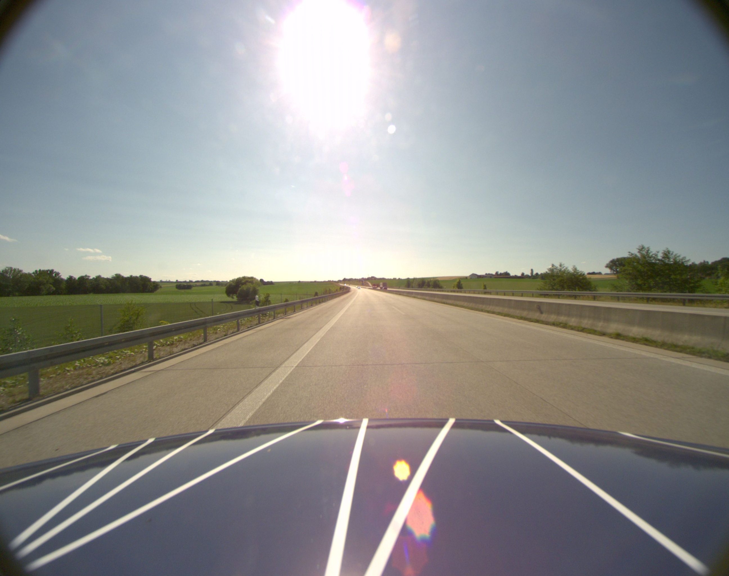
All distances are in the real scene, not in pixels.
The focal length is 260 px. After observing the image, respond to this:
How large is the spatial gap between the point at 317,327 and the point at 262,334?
228cm

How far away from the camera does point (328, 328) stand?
1079cm

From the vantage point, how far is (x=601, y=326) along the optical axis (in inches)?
294

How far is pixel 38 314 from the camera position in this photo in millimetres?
65764

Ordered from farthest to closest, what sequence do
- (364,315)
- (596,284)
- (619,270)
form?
(596,284) > (619,270) > (364,315)

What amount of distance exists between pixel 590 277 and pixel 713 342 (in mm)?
31463

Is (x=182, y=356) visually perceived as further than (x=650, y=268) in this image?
No

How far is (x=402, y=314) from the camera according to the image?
15.4 m

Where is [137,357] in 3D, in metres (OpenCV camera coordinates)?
(-6.13, 1.78, 6.87)

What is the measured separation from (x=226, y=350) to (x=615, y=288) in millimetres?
32666

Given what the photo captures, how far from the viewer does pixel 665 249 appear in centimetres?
2216

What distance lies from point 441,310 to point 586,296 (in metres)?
21.5

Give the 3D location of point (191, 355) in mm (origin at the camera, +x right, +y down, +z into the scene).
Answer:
(-4650, 1725, 6836)

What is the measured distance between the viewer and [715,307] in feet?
48.6

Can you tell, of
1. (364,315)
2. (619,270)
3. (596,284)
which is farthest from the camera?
(596,284)

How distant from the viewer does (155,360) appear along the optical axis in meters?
6.39

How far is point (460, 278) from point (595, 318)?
61.2 m

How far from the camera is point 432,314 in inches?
568

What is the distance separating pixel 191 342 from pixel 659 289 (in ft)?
106

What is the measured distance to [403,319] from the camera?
1262cm

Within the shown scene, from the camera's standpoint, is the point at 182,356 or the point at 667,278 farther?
the point at 667,278

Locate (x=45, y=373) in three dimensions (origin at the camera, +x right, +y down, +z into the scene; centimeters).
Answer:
(-484, 125, 387)

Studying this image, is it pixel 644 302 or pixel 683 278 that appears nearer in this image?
pixel 644 302
